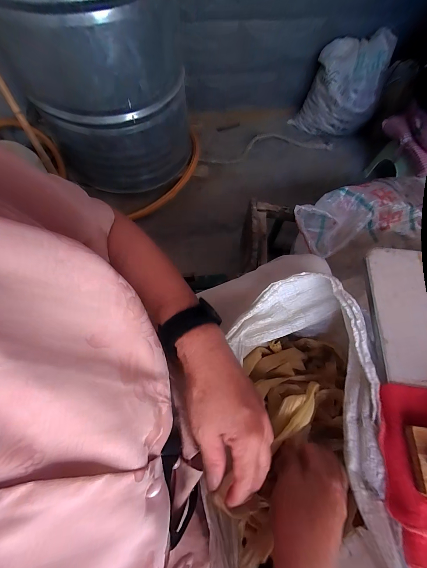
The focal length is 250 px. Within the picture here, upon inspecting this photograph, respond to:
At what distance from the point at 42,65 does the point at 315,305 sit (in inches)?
36.57

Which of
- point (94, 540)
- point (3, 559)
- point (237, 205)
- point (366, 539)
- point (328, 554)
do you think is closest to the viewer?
point (3, 559)

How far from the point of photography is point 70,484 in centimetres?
12.7

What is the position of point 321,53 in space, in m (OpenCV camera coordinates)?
(0.508, -1.086, 1.169)

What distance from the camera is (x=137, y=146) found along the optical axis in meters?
0.90

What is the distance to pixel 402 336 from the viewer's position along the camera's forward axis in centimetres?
33.2

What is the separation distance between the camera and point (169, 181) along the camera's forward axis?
3.535 feet

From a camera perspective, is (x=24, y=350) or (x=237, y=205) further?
(x=237, y=205)

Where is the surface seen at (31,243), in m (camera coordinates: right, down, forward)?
(-0.096, -0.022, 0.131)

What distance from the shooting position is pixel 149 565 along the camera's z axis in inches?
5.92

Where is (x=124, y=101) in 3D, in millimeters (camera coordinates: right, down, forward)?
(-267, -545, 744)

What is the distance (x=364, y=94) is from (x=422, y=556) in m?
1.43

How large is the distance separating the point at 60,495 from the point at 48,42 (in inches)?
35.79

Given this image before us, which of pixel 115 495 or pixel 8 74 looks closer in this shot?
pixel 115 495

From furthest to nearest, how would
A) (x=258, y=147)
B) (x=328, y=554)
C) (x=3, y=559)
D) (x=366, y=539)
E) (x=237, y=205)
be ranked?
(x=258, y=147), (x=237, y=205), (x=366, y=539), (x=328, y=554), (x=3, y=559)

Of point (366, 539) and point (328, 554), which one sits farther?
point (366, 539)

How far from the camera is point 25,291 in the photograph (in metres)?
0.14

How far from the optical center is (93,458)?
14.1cm

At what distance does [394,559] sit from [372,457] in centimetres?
8.0

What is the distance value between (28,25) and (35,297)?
0.82 metres

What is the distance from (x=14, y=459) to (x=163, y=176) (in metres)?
1.07

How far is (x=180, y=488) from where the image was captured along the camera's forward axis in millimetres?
230

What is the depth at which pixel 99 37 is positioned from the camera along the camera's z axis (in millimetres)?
608
